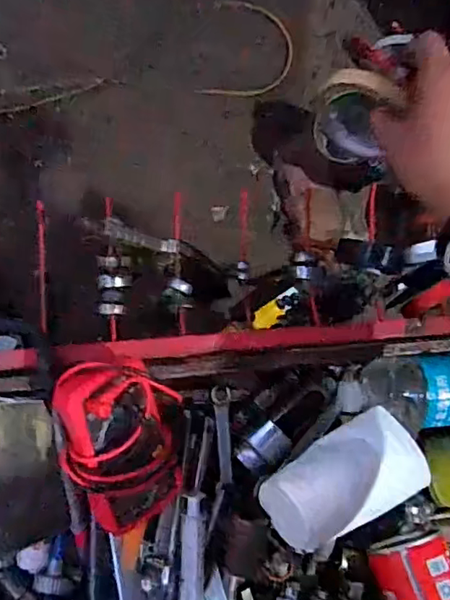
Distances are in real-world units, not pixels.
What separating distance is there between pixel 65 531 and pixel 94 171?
1.004m

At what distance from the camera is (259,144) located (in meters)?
1.291

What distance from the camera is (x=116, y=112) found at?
4.301 ft

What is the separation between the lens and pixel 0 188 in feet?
4.046

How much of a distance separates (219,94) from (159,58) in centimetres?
16.2

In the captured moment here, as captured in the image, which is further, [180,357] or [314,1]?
[314,1]

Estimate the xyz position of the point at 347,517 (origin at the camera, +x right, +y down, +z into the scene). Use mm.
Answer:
(95, 172, 439)

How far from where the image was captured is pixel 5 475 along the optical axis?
406 millimetres

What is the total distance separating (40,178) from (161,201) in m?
0.285

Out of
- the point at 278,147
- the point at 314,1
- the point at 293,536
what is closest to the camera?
the point at 293,536

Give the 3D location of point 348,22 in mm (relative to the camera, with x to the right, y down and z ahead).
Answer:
(289, -659, 1415)

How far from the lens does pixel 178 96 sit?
4.423 ft

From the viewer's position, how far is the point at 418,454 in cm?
46.8

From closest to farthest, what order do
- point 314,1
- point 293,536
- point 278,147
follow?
point 293,536
point 278,147
point 314,1

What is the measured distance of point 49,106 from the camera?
1.225m

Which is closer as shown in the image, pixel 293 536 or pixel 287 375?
pixel 293 536

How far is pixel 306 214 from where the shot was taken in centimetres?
126.7

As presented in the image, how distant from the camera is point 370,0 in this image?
1383mm

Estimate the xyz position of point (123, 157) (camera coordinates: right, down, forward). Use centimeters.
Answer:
(-24.2, -33.2, 133.1)

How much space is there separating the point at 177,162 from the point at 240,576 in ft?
3.444

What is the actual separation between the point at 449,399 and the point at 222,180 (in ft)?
3.117

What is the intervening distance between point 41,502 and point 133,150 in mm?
1045
